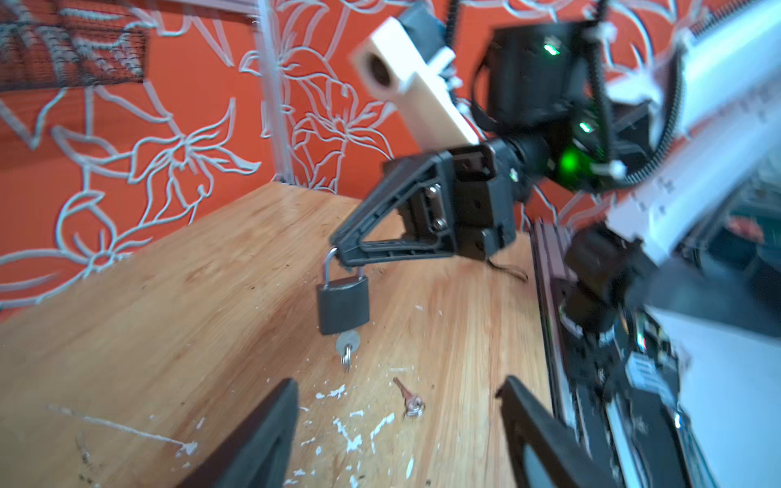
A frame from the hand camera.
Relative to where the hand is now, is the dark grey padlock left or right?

left

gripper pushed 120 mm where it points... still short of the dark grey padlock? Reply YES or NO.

NO

